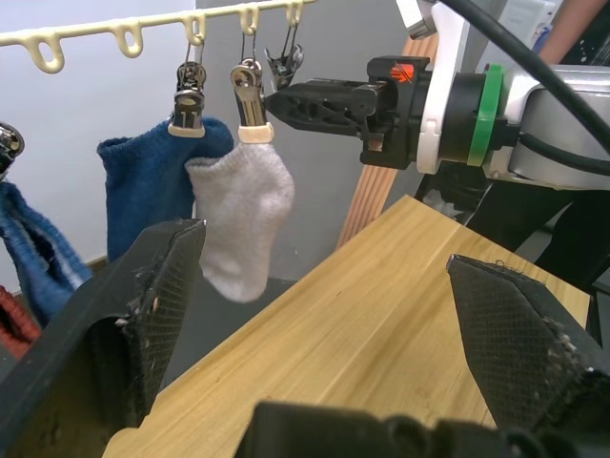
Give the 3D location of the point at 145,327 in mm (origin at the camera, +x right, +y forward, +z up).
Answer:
(-26, 62, -17)

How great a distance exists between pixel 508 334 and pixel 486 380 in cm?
1.3

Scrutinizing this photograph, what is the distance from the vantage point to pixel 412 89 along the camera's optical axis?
0.182 meters

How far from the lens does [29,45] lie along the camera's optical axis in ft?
0.450

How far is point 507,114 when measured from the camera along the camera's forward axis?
0.587 feet

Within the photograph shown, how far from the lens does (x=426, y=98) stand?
0.181 m

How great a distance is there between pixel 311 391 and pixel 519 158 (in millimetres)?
238

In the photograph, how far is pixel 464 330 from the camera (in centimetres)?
9.4

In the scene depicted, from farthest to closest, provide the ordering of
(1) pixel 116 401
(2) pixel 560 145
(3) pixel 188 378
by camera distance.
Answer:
(3) pixel 188 378 > (2) pixel 560 145 > (1) pixel 116 401

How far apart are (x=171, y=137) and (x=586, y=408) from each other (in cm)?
20.9

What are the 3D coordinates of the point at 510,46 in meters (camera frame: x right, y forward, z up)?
(0.078, 0.137, 0.068)

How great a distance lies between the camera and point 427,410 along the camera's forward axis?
30.7 centimetres

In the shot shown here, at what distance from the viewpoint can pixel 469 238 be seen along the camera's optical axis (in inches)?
19.60

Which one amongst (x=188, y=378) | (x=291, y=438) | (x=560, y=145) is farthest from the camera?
(x=188, y=378)

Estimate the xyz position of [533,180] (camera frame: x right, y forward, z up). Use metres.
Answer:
(0.120, 0.189, 0.024)

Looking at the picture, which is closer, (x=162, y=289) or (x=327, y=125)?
(x=162, y=289)

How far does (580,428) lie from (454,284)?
0.151ft

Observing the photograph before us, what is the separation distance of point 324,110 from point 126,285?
16.6 cm

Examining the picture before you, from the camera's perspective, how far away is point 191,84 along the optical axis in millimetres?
197

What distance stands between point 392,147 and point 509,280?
0.440 feet

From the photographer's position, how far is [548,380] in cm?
6.5

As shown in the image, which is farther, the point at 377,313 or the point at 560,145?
the point at 377,313

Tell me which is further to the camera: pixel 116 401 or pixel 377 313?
pixel 377 313
